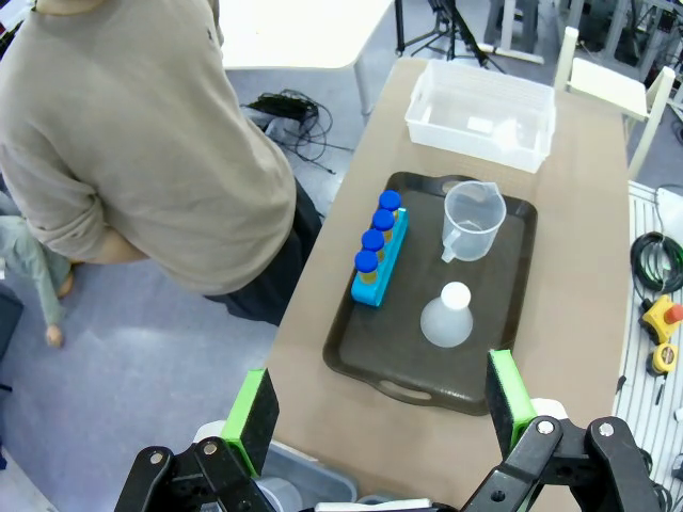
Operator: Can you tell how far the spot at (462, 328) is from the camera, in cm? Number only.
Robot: 54.8
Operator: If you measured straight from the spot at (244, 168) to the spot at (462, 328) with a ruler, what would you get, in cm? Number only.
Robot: 43.8
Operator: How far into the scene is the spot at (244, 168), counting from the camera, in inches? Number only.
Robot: 25.0
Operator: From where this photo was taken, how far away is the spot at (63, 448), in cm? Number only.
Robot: 153.6
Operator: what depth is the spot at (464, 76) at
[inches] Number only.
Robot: 30.8
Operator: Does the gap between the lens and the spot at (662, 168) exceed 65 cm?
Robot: yes
